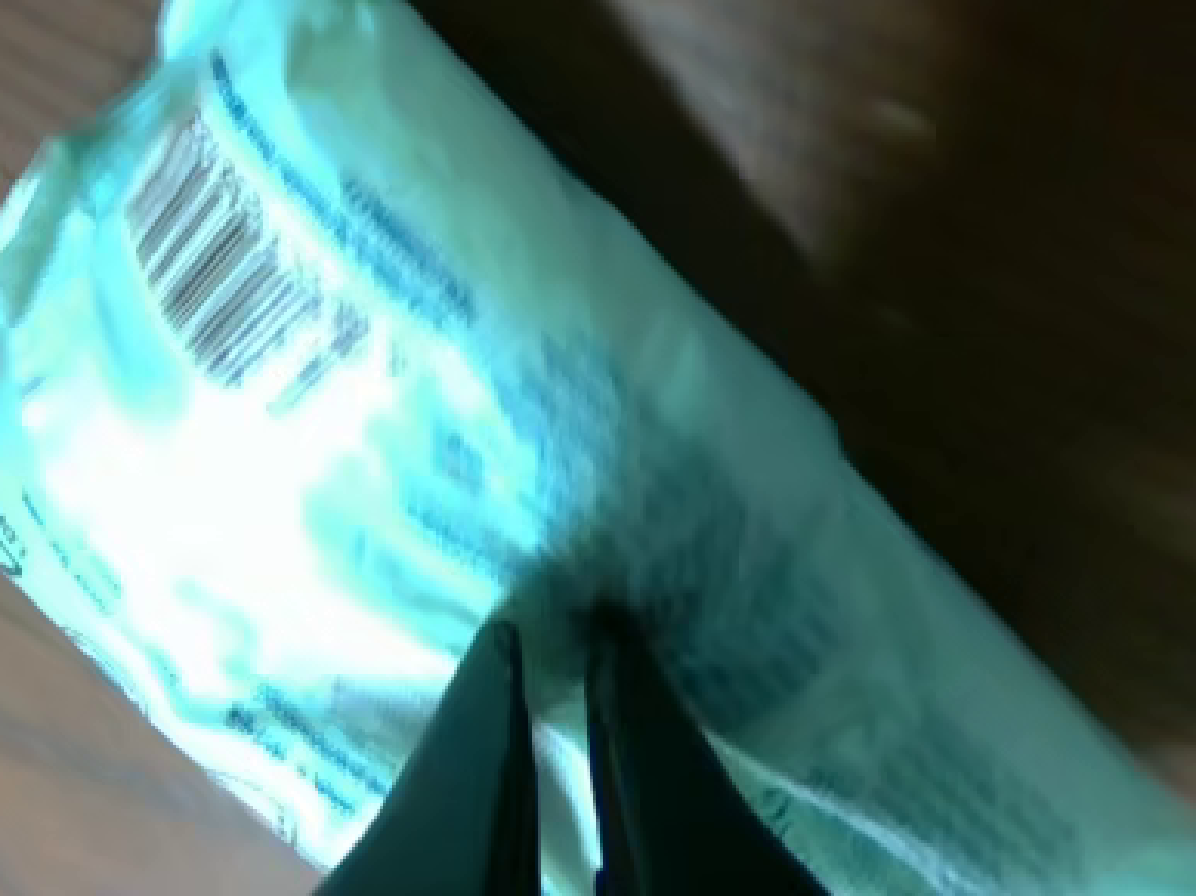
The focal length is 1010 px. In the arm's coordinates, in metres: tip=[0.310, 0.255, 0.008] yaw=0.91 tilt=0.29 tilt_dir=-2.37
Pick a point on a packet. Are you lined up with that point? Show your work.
Packet: pixel (344, 406)
Where the gripper would land: (585, 574)
Gap right in the image ≈ -0.016 m
Gap up in the image ≈ 0.029 m
Image right, in the arm's axes = (cos(yaw), sin(yaw)) = (cos(0.91), sin(0.91)) = (0.614, 0.790)
Image up, in the arm's axes = (-sin(yaw), cos(yaw)) = (-0.790, 0.614)
Move = gap right × image right + gap up × image up = -0.016 × (0.614, 0.790) + 0.029 × (-0.790, 0.614) = (-0.033, 0.005) m
Target = tip + move = (0.310, 0.255) + (-0.033, 0.005) = (0.277, 0.260) m
Distance to move = √((-0.033)² + 0.005²) = 0.033 m
Lined up (within 0.02 m)? 0.033 ≥ 0.02, so no
